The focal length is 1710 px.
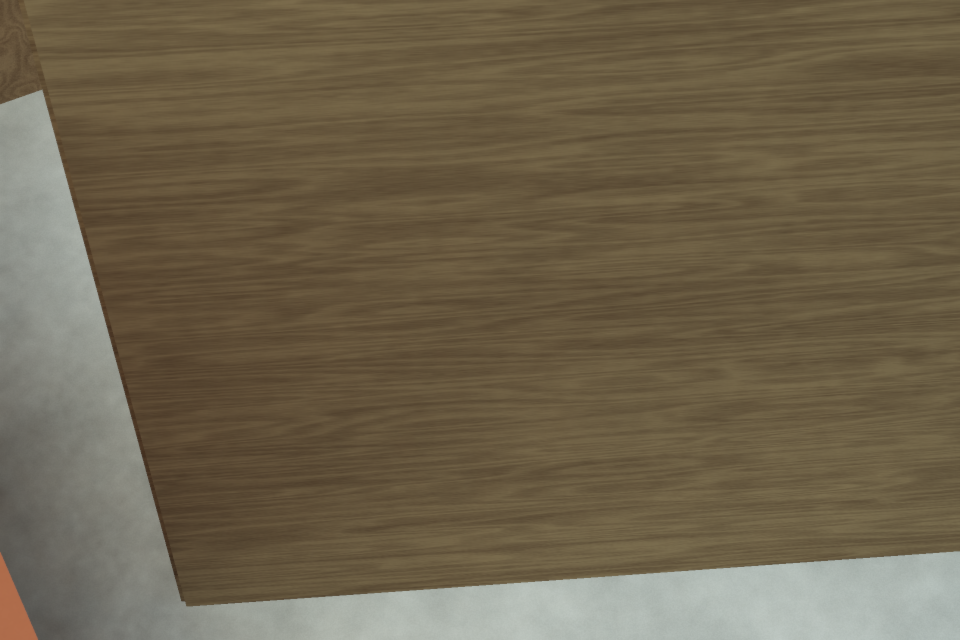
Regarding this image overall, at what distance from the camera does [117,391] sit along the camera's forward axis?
40.94 inches

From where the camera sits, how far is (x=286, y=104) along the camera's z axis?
2.159 feet

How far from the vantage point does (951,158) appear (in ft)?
2.339

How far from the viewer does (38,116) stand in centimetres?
118.9

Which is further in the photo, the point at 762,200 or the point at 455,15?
the point at 762,200

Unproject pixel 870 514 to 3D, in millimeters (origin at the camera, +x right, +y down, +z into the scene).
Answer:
(213, 106, 930)

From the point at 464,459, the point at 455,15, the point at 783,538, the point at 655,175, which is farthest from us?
the point at 783,538

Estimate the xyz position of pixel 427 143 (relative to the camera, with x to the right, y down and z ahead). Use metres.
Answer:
(-0.021, -0.070, 0.681)

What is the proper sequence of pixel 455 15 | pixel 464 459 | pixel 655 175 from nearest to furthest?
pixel 455 15, pixel 655 175, pixel 464 459

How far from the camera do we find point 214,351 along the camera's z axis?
773mm

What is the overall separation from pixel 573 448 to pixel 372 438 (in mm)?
102

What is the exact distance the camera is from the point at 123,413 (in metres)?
1.030

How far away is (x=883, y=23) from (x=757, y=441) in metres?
0.277

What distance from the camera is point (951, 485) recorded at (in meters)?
0.914

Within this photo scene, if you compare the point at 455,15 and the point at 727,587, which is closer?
the point at 455,15

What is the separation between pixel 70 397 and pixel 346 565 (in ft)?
0.737

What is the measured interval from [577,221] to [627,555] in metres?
0.281

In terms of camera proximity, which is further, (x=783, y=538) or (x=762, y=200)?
(x=783, y=538)

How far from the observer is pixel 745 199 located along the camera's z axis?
72.2 centimetres

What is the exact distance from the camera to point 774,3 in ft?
2.095

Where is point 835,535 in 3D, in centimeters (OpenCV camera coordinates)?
(19.6, 11.9, 94.5)

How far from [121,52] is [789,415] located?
38.9 centimetres

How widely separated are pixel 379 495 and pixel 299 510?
43mm
